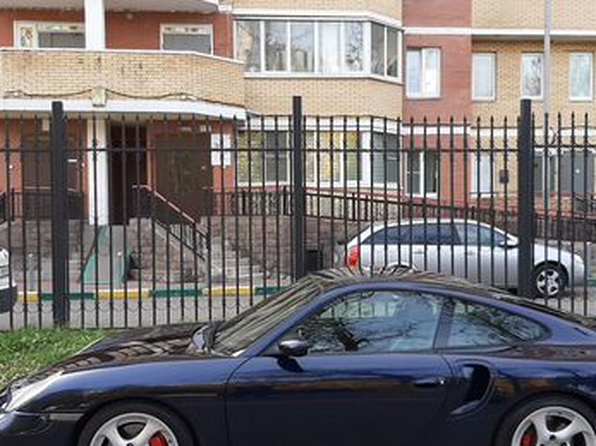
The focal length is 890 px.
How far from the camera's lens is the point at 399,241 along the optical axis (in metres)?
11.8

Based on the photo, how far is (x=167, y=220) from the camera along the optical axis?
15.6 metres

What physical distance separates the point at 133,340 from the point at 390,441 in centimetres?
196

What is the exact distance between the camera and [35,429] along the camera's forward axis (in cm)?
499

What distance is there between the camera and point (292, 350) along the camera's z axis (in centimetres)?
498

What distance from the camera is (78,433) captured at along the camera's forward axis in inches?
199

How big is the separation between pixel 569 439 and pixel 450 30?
941 inches

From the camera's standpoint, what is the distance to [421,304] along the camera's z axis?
209 inches

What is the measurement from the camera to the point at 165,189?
23185 millimetres

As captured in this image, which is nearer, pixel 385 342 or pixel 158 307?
pixel 385 342

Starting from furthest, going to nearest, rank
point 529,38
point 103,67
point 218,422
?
point 529,38 → point 103,67 → point 218,422

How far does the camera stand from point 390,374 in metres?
5.06

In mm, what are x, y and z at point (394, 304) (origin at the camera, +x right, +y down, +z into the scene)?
(580, 493, 5330)

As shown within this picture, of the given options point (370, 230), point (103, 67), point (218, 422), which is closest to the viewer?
point (218, 422)

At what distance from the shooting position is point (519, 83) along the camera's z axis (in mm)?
28771

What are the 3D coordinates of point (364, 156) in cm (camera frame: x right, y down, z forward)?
(177, -173, 2339)

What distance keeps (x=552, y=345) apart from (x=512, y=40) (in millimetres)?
24758

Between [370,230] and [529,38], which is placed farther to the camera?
[529,38]

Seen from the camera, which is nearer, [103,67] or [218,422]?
[218,422]

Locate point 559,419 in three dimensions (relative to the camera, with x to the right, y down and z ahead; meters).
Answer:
(1.53, 1.15, 5.12)

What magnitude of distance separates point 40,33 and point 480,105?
44.8 ft

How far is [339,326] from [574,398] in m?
1.43

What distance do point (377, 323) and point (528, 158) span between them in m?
5.44
